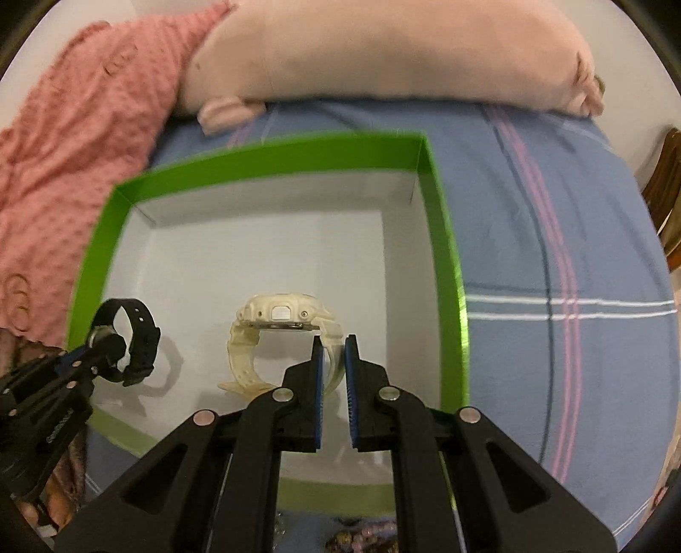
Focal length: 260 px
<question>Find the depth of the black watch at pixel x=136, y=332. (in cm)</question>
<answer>11.2cm</answer>
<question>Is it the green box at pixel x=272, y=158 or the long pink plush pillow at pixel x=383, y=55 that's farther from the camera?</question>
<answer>the long pink plush pillow</answer>
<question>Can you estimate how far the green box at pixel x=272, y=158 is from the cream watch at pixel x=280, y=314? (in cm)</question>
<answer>11.4cm</answer>
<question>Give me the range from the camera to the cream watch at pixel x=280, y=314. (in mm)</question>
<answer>116mm</answer>
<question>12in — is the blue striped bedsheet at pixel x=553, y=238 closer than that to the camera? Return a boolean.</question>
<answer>true</answer>
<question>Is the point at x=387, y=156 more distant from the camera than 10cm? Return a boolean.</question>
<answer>true</answer>
